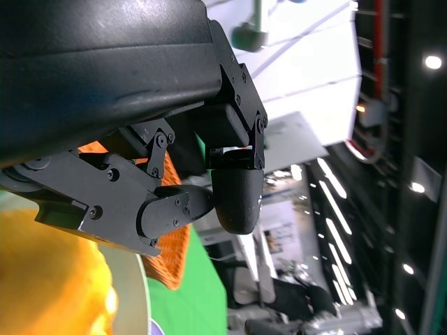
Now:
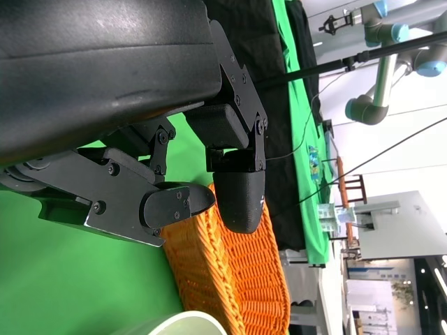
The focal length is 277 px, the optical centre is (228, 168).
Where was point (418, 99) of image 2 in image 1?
[293, 28]
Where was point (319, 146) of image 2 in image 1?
hidden
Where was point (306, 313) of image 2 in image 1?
[220, 233]
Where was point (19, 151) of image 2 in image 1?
on the gripper
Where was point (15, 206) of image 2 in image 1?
out of view
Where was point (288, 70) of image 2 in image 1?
out of view
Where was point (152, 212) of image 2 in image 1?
on the gripper
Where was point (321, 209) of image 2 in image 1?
hidden
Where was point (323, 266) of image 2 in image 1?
hidden
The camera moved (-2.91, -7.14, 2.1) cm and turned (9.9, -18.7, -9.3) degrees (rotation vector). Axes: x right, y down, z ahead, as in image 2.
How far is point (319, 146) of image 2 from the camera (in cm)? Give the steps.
Same point in image 1: hidden, so can't triangulate
Depth ≈ 115.6 cm
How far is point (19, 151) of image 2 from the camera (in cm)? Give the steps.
Same point in image 1: it moves with the camera, so can't triangulate
Depth ≈ 5.1 cm
